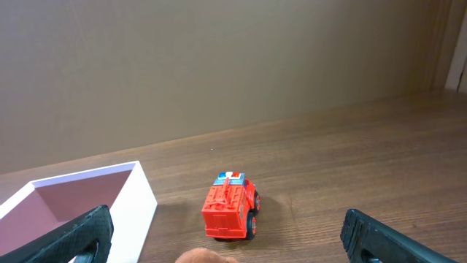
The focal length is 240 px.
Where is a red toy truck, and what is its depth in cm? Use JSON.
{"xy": [230, 207], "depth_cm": 27.7}
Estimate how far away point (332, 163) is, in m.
0.420
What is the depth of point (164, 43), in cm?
54.2
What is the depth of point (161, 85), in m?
0.585
